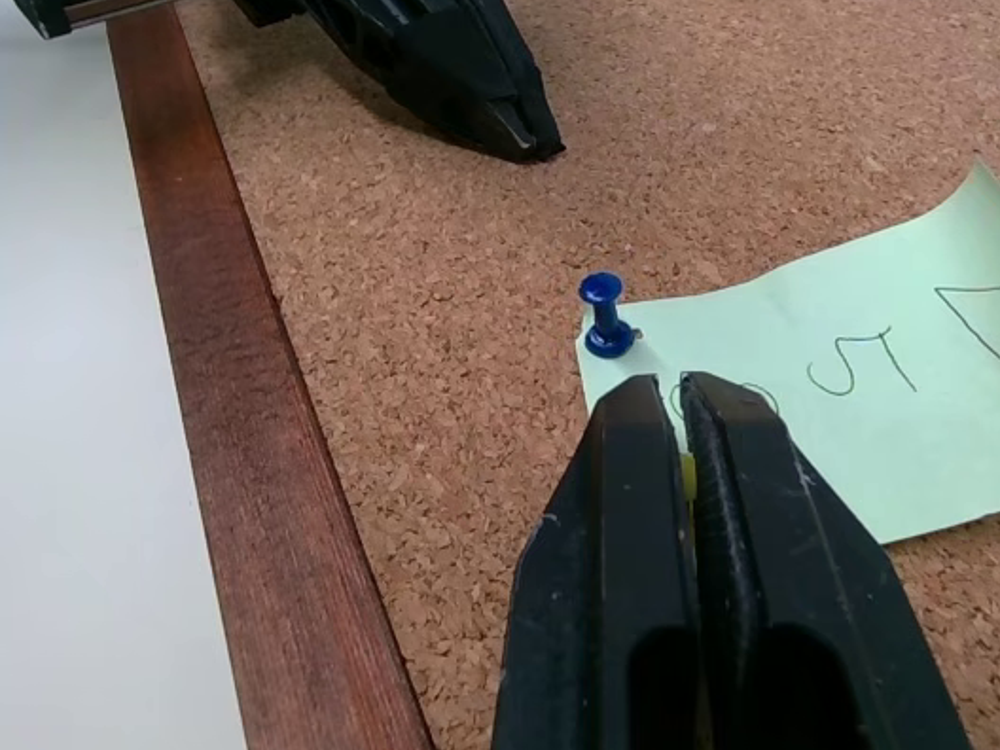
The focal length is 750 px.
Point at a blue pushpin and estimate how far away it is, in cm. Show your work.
Position in the image: (607, 319)
Endpoints: (602, 271), (614, 357)
Span in the image = √((614 − 602)² + (357 − 271)²) = 87 px
Actual span ≈ 1.4 cm
Distance = focal length × actual span / span in the image = 750 × 1.4 / 87 = 12.1 cm
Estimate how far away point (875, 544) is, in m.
0.068
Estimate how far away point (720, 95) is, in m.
0.175
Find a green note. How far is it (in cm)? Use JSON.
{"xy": [875, 385], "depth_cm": 11.4}
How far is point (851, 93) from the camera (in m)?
0.175
